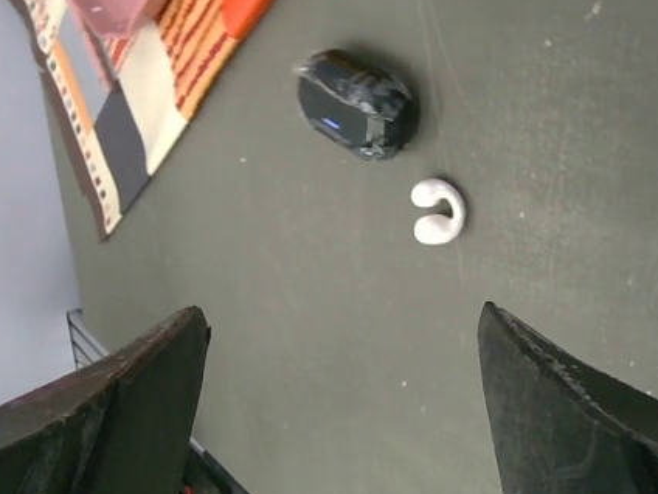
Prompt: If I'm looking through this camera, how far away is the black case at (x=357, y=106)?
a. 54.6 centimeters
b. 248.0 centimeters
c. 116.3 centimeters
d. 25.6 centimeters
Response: d

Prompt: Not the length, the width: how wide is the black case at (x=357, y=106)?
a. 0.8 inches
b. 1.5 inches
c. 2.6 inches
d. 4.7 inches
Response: b

